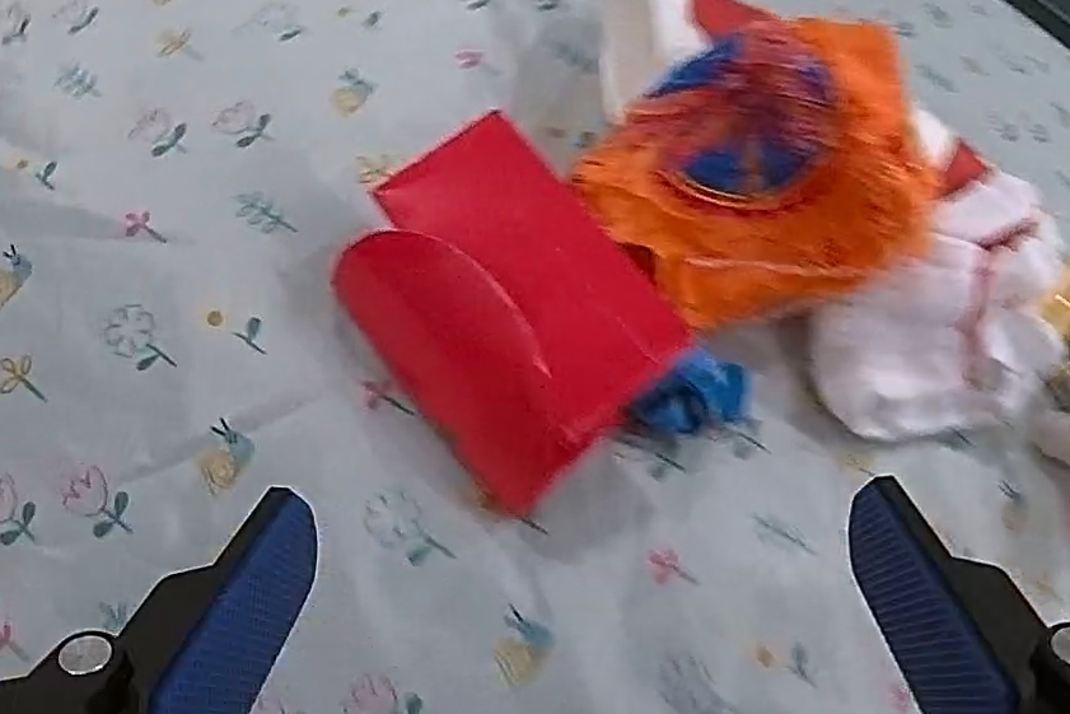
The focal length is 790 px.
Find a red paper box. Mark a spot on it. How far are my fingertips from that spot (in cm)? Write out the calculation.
Where the fingertips would meet: at (575, 478), depth ≈ 13.1 cm
Red paper box: at (499, 304), depth ≈ 19.6 cm
Forward = object depth - fingertip depth = 19.6 - 13.1 = 6.5 cm
Right of the fingertips ≈ -1.9 cm
Down from the fingertips ≈ -2.7 cm
Distance = sqrt(forward^2 + right^2 + down^2) = sqrt(6.5^2 + (-1.9)^2 + (-2.7)^2) = 7.3 cm
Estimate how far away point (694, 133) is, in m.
0.244
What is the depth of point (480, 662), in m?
0.189
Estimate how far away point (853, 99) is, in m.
0.221
